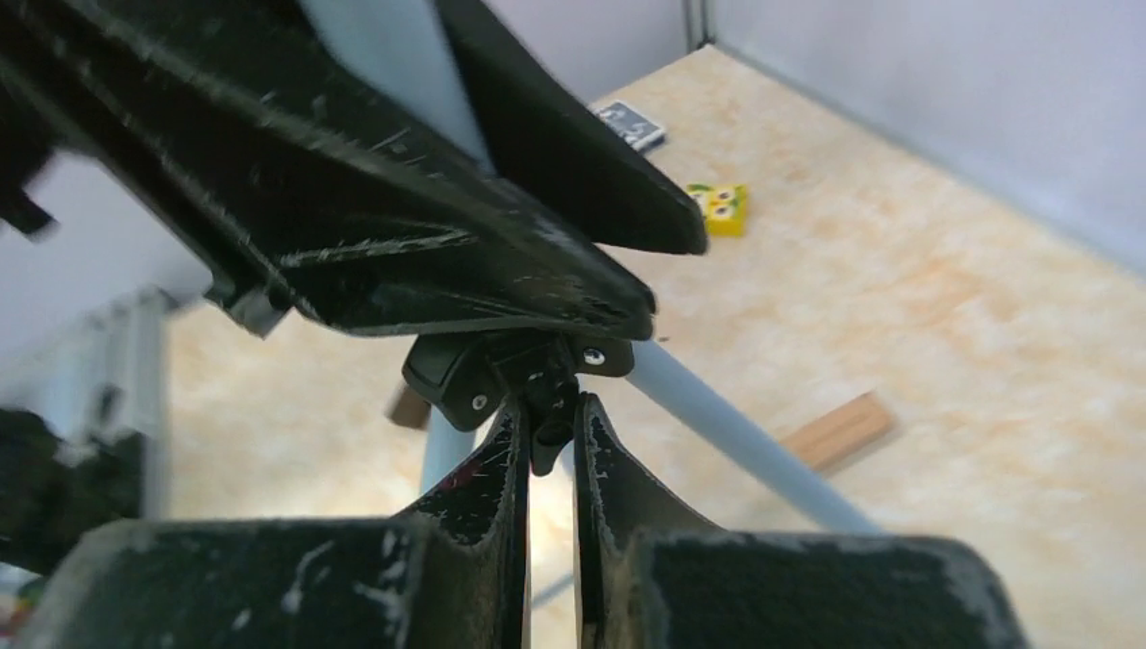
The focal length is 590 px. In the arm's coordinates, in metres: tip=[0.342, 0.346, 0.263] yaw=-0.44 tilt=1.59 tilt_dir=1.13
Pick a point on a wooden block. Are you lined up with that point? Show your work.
Wooden block: at (857, 422)
Going straight down, the gripper lands at: (557, 408)
Offset right in the picture ≈ 0.156 m
Offset up in the picture ≈ 0.115 m (as if seen from straight overhead; perspective puts the point's pixel below the landing spot)
Picture right, in the arm's axes = (cos(yaw), sin(yaw)) = (cos(-0.44), sin(-0.44)) = (0.905, -0.426)
Picture up, in the arm's axes = (-sin(yaw), cos(yaw)) = (0.426, 0.905)
Move = offset right * picture right + offset up * picture up = 0.156 * (0.905, -0.426) + 0.115 * (0.426, 0.905) = (0.190, 0.038) m
New position = tip + move = (0.342, 0.346) + (0.190, 0.038) = (0.532, 0.384) m
Distance to move = sqrt(0.190^2 + 0.038^2) = 0.194 m
Lined up (within 0.02 m)? 0.194 >= 0.02, so no
